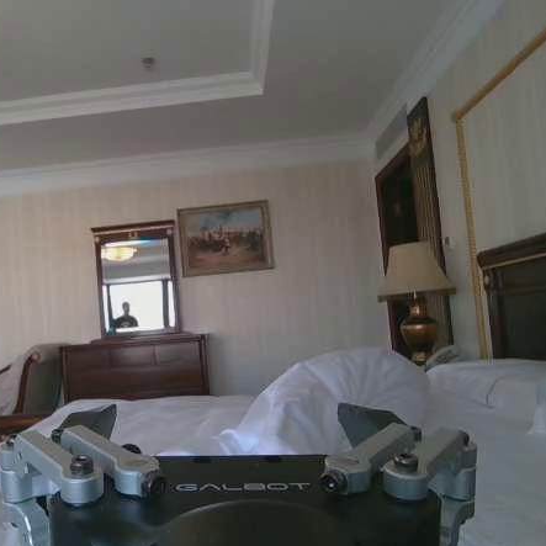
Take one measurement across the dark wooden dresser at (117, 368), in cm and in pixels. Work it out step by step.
True size ~ 112.2 cm
Edges: (63, 372), (206, 363)
Size in the image = sqrt((206 - 63)**2 + (372 - 363)**2) = 143 px
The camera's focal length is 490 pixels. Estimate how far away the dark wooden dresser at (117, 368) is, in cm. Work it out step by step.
Distance = focal length * true size / size in the image = 490 * 112.2 / 143 = 384.5 cm
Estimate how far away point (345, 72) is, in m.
3.111
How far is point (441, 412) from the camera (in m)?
1.612
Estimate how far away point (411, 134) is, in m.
3.216
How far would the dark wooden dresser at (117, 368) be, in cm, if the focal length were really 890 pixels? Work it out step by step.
Distance = focal length * true size / size in the image = 890 * 112.2 / 143 = 698.3 cm
